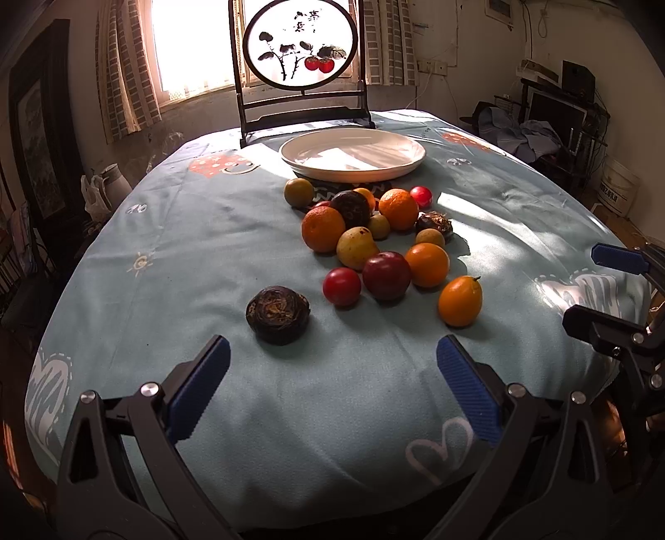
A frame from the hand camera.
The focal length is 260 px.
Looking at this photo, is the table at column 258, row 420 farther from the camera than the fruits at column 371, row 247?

no

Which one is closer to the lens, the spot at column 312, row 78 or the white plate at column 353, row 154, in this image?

the white plate at column 353, row 154

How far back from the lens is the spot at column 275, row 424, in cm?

~12.4 cm

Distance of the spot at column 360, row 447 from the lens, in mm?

~111 mm

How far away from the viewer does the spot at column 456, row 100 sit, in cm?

~116.6 cm

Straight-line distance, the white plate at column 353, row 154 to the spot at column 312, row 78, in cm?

~31.9 cm

